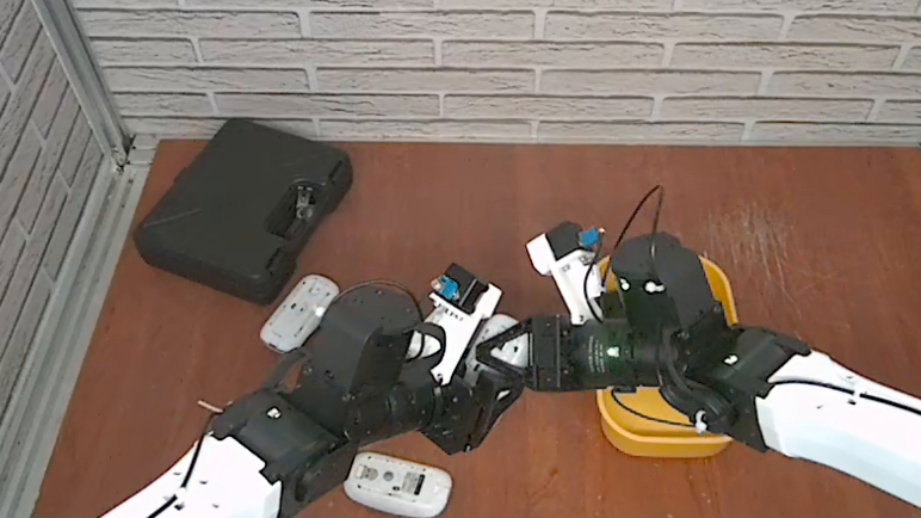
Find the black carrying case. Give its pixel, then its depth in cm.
(234, 219), 107.0 cm
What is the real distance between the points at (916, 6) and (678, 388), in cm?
72.5
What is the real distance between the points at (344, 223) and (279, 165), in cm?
11.3
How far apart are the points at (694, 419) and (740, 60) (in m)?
0.668
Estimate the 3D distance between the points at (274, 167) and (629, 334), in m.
0.608
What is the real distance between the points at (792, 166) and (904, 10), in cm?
24.7
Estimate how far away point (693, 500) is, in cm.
91.2
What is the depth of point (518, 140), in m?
1.259
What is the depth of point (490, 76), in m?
1.180
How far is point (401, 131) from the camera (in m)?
1.261
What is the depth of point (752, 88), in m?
1.200
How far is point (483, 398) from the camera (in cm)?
70.3
